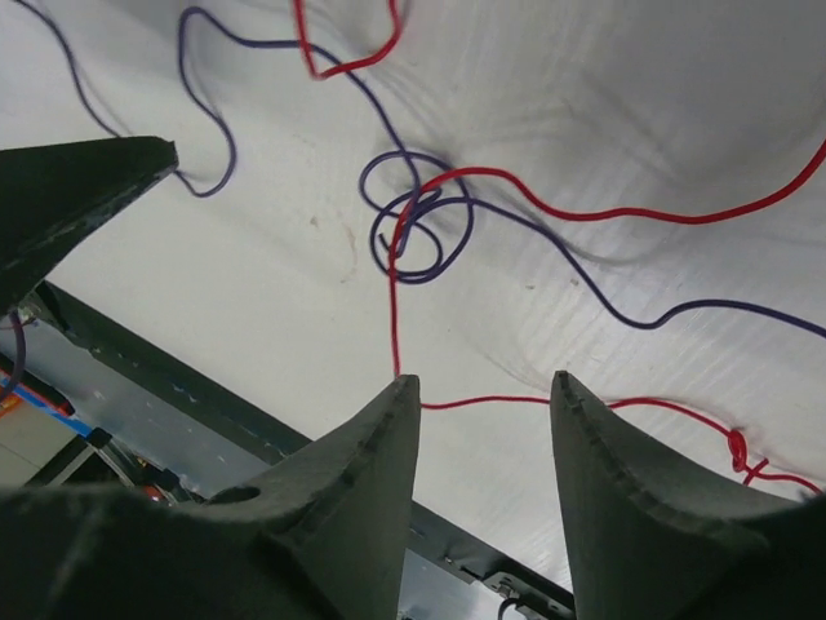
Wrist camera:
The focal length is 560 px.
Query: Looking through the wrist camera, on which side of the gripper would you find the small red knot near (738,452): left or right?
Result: Right.
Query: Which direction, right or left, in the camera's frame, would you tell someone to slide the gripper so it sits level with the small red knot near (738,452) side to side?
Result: Right.
